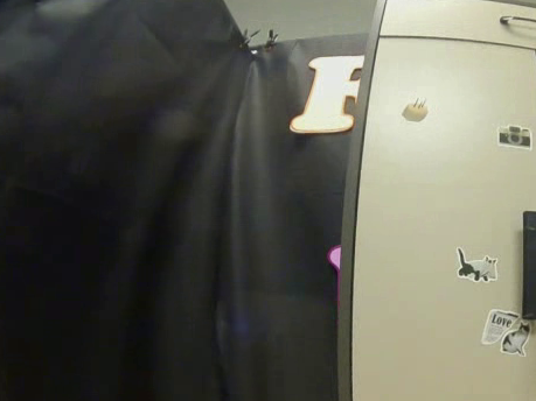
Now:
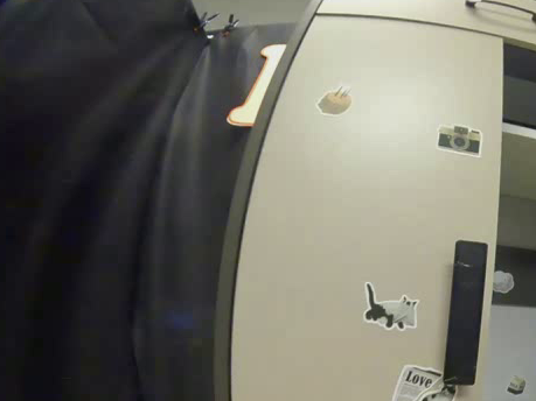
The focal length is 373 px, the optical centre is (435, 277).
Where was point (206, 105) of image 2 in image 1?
[264, 115]
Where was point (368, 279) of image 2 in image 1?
[459, 246]
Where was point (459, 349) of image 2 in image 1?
[533, 295]
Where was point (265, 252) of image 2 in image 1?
[377, 231]
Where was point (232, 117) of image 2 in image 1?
[295, 125]
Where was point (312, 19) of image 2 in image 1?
[377, 41]
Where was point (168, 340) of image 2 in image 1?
[251, 329]
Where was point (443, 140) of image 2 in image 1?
[502, 138]
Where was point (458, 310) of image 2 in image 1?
[530, 265]
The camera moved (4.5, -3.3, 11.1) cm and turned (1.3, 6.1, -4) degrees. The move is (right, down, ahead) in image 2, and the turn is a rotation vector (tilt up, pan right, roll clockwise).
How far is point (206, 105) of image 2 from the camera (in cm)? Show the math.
Same point in image 1: (264, 115)
Lens distortion: too large to triangulate
Estimated depth ≈ 69.7 cm
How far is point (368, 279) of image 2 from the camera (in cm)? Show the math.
Same point in image 1: (459, 246)
Lens distortion: small
Corrected for the turn = (459, 246) rotated by (-1.3, -6.1, 4) degrees = (421, 255)
Shift in x = 421 − 368 = 53 px
Pixels from centre = 421 − 435 = -14 px
Depth = (focal length × move right − pixels from centre × move ahead) ÷ shift = (373 × 4.5 − (-14) × 11.1) ÷ 53 = (1678.5 − (-155.4)) ÷ 53 = 1833.9 ÷ 53 = 34.6 cm
